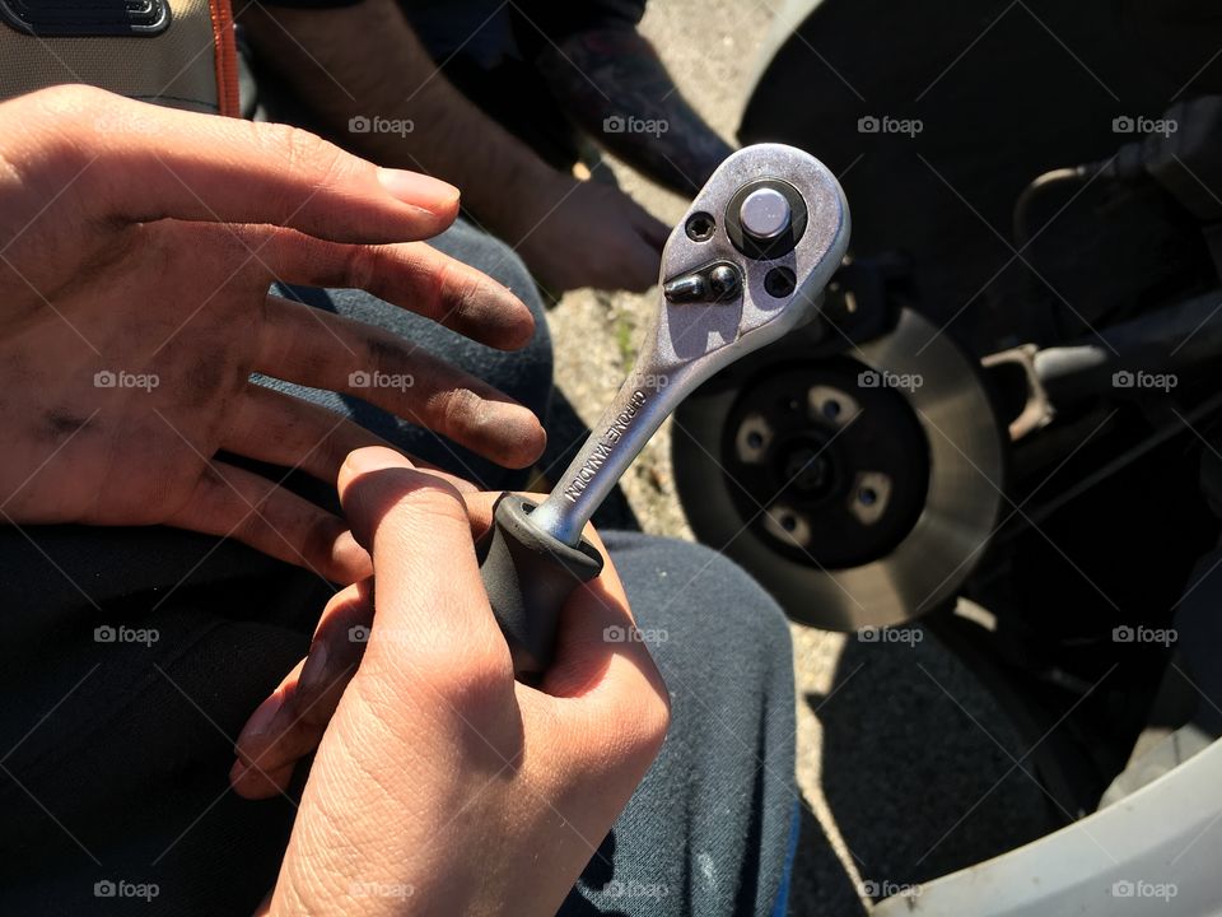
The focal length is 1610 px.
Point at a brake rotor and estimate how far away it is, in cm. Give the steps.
Position in the image: (848, 475)
Endpoints: (677, 485), (1003, 465)
Size in the image = sqrt((1003 - 677)^2 + (485 - 465)^2) = 327 px
True size ≈ 25.5 cm
Distance = focal length * true size / size in the image = 1610 * 25.5 / 327 = 125.6 cm
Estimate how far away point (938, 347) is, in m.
1.207
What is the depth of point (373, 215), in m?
0.833
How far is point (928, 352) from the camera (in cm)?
121.1
